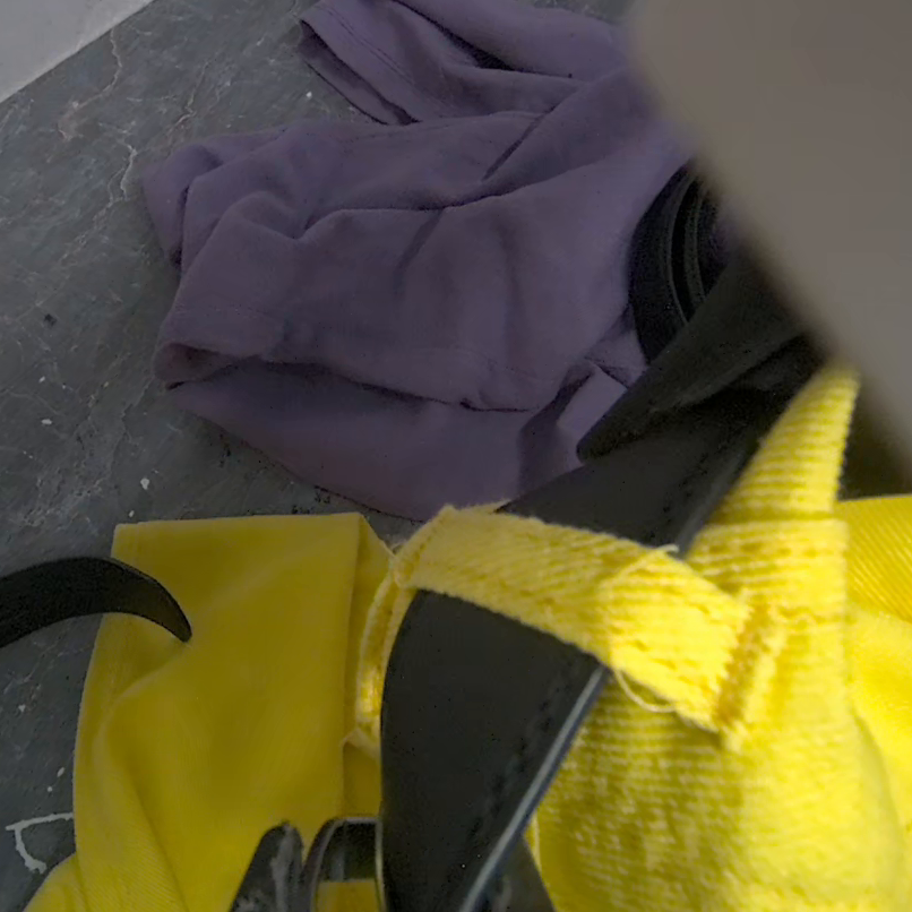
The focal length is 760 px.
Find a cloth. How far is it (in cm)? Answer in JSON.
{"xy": [396, 330], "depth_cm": 39.8}
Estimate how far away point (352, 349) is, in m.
0.40
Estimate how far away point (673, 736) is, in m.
0.08
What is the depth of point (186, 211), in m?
0.42
